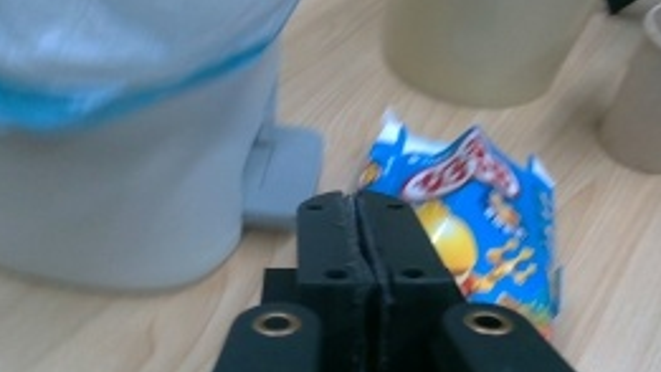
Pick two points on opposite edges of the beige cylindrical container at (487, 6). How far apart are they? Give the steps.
Real span ≈ 12.7 cm
Edge pixels: (386, 27), (581, 27)
Span in the image = 581 − 386 = 195 px
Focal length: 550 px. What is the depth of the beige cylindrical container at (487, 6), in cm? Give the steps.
Distance from the camera = focal length × real span ÷ span in the image = 550 × 12.7 ÷ 195 = 35.8 cm
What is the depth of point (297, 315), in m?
0.080
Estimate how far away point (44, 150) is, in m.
0.191
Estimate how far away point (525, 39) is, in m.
0.345
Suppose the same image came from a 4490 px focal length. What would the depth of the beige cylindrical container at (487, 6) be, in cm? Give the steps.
Distance from the camera = focal length × real span ÷ span in the image = 4490 × 12.7 ÷ 195 = 292.4 cm
